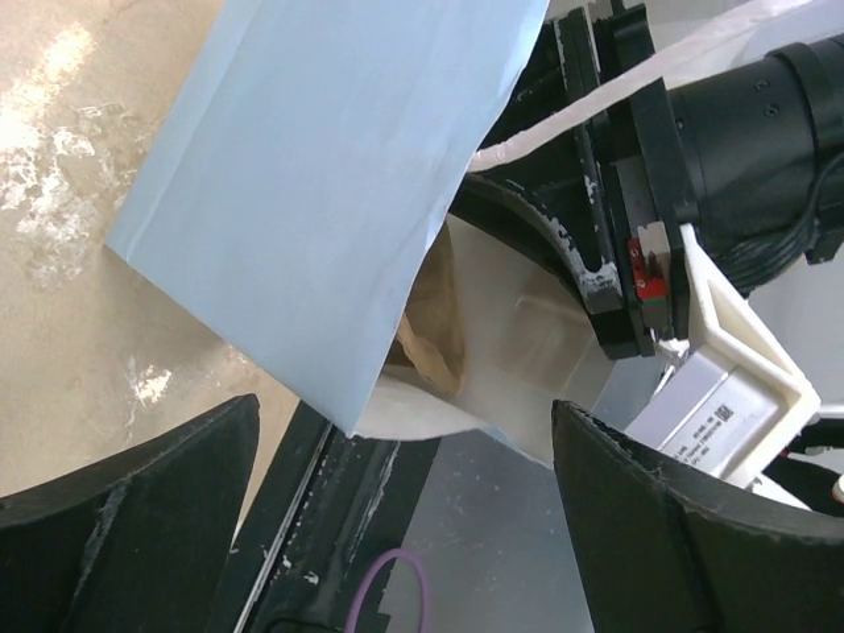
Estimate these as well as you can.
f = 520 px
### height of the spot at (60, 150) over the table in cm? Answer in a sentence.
Measured up from the table, the spot at (60, 150) is at 0.0 cm.

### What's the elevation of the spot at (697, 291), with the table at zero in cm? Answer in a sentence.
Relative to the table, the height of the spot at (697, 291) is 32.0 cm.

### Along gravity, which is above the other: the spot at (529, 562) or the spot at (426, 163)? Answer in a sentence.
Of the spot at (529, 562) and the spot at (426, 163), the spot at (426, 163) is higher.

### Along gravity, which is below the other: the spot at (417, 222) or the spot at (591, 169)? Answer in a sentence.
Of the spot at (417, 222) and the spot at (591, 169), the spot at (417, 222) is lower.

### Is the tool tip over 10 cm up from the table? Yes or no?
Yes.

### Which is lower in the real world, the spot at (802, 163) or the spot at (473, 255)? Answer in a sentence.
The one that's lower is the spot at (473, 255).

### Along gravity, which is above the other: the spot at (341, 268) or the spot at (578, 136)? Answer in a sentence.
The one that's higher is the spot at (578, 136).

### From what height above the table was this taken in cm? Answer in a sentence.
The lens's height over the table is 37.3 cm.

